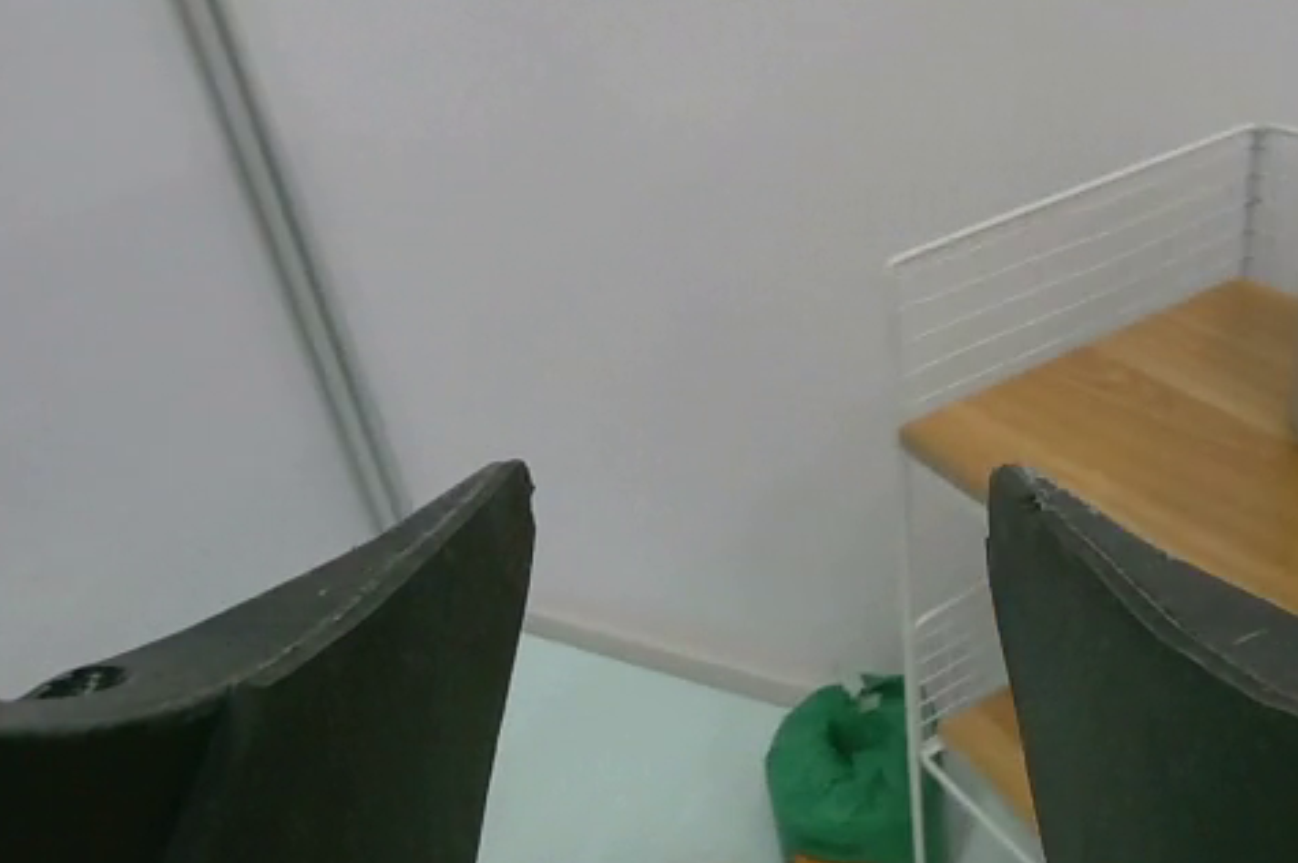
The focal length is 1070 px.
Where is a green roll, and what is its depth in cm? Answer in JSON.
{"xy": [840, 752], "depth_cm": 63.8}
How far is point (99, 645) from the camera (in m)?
0.77
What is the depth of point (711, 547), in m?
0.82
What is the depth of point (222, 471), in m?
0.84
